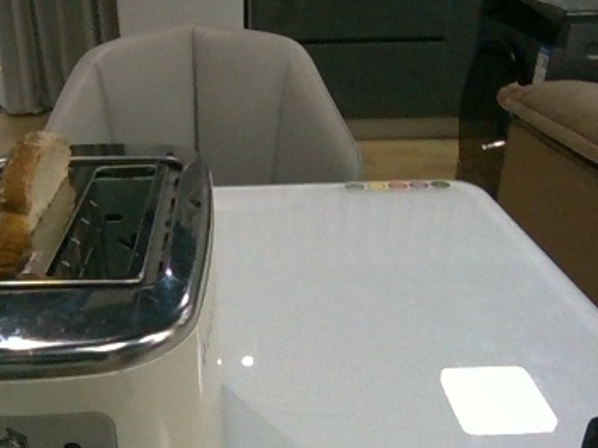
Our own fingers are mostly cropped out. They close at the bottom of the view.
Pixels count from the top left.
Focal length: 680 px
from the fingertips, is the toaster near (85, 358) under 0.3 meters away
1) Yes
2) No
1)

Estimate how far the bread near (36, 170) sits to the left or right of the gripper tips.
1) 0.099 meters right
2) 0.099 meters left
2)

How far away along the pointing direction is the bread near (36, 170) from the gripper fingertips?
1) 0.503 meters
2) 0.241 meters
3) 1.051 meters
2)

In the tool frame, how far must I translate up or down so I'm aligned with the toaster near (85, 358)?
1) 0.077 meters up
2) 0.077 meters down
2)

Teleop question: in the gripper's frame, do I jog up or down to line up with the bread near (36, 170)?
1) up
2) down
2)

